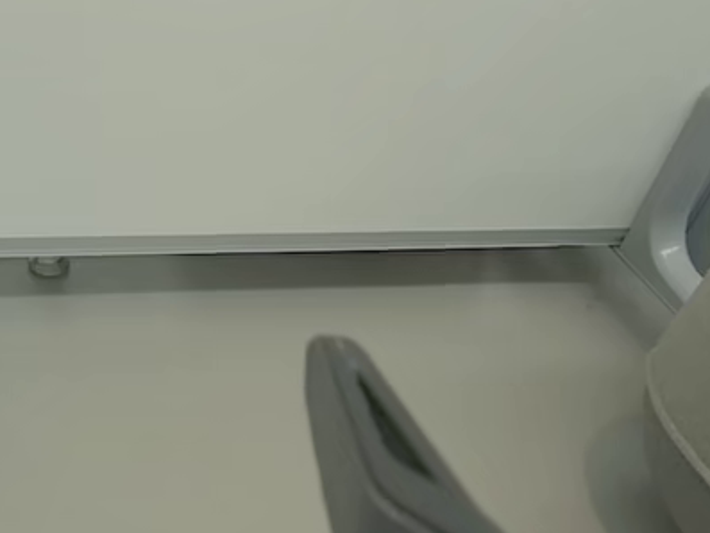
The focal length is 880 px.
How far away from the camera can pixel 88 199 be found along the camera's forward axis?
0.691 metres

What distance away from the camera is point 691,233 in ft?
3.096

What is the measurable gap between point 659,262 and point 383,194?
280 mm

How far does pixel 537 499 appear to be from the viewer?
0.727 m

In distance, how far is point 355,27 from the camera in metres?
0.691

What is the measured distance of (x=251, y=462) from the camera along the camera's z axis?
67.2 cm

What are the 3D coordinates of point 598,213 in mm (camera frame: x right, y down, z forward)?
(219, -49, 912)

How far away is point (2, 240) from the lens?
2.249 feet

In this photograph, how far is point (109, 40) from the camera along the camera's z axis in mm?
618

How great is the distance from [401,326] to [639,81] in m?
0.283

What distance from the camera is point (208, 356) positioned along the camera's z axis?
755 mm

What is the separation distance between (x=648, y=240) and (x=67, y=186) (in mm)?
550

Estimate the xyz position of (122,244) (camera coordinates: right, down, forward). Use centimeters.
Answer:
(-19.6, -2.2, 73.5)

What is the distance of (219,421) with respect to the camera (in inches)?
27.54

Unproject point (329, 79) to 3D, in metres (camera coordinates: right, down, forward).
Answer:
(-0.021, -0.147, 0.710)
